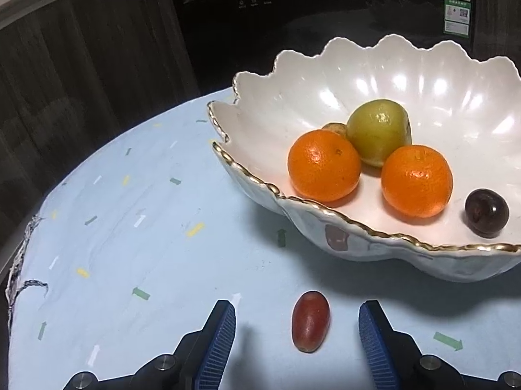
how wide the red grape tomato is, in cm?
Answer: around 1.9 cm
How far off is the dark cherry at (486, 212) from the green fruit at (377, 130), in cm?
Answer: around 8.4 cm
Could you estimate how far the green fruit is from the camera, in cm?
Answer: around 17.1 cm
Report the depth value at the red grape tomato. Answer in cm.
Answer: around 13.1 cm
